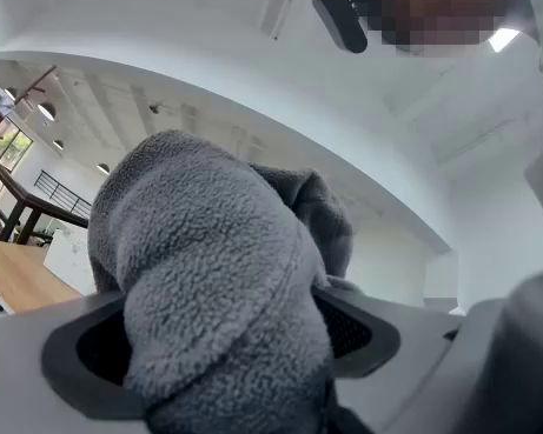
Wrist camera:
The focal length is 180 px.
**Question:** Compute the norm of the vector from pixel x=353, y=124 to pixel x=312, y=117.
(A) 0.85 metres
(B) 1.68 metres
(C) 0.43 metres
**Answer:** C

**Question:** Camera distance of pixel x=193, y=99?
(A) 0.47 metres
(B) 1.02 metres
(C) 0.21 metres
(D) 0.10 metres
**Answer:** B

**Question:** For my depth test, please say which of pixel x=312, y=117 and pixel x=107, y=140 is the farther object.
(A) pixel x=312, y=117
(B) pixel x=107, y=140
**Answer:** B

